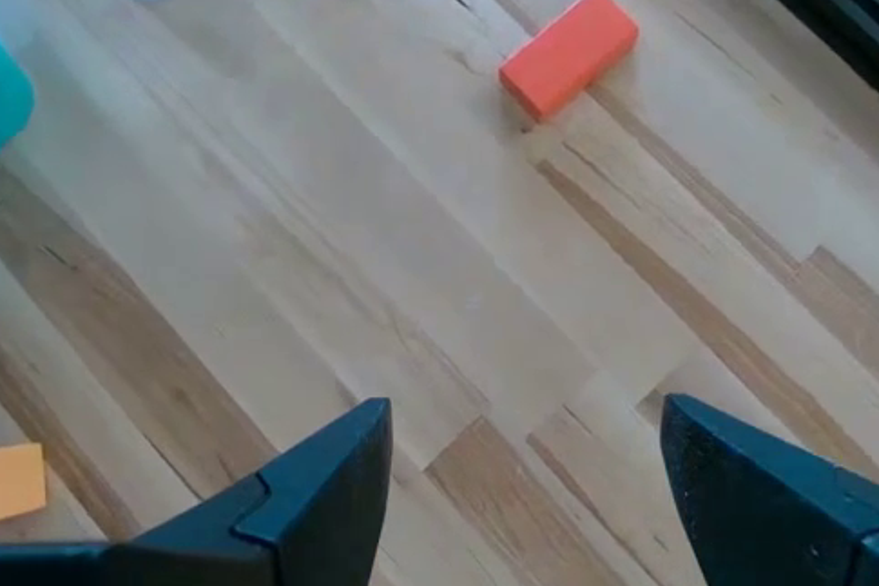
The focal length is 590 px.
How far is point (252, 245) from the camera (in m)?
0.28
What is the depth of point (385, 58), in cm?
29.0
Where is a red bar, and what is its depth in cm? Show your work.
Pixel: (569, 57)
Edges: (546, 26), (594, 83)
Apparent size = √((594 - 546)² + (83 - 26)²) = 75 px
Real size ≈ 3.4 cm
Distance from the camera = focal length × real size / apparent size = 590 × 3.4 / 75 = 26.7 cm
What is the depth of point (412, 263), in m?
0.28
